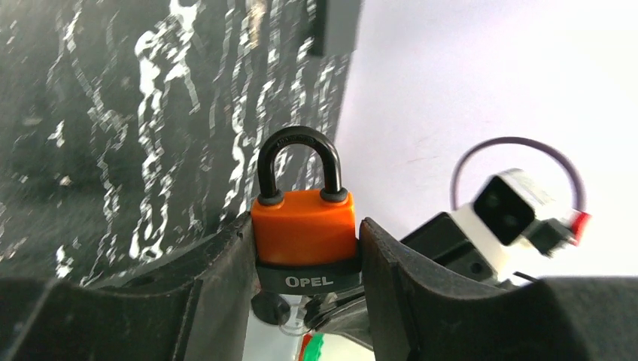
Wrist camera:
[request] I'm wondering whether the padlock seen at <308, 259> is less wide than 6cm. Answer in JSON.
[reply] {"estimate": true}
[request] Actual length of the padlock seen at <308, 259>, please. Give it in centimeters. Roughly is fine. Answer in JSON.
[reply] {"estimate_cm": 7}
[request] What depth would a depth sensor at the camera report for the padlock seen at <308, 259> (centimeters)? Roughly is fine. Answer in JSON.
[reply] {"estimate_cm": 13}
